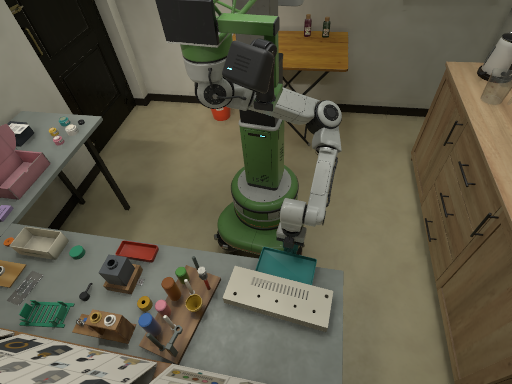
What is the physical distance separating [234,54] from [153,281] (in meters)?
0.827

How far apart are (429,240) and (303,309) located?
1.228 meters

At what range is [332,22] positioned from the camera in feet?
8.041

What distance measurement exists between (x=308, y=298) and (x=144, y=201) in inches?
70.35

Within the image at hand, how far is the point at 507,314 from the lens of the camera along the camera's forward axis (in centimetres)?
116.2

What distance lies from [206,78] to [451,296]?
63.46 inches

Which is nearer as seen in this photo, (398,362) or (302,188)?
(398,362)

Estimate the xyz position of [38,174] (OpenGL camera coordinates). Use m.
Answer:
(-1.049, 0.084, -1.499)

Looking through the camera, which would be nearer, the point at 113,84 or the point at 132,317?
the point at 132,317

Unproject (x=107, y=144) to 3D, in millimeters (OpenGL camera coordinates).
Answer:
(-1393, 446, -2916)

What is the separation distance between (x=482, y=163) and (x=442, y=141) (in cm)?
53.7

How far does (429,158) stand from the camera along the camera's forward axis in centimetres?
210.5

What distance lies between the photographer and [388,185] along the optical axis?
2.381 meters

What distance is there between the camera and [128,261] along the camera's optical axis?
1.065 m

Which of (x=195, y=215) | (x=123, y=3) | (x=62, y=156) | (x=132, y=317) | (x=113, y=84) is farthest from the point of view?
(x=113, y=84)

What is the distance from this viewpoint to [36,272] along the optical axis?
1.160 meters

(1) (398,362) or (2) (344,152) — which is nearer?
(1) (398,362)

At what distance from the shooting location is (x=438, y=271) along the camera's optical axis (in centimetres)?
176.5

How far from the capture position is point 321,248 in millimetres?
2060

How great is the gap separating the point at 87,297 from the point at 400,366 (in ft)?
4.962

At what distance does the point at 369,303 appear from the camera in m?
1.806

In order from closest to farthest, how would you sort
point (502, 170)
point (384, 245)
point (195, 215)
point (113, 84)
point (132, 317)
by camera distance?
point (132, 317)
point (502, 170)
point (384, 245)
point (195, 215)
point (113, 84)

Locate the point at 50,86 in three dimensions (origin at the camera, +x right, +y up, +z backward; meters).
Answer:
(-1.393, 0.715, -2.106)
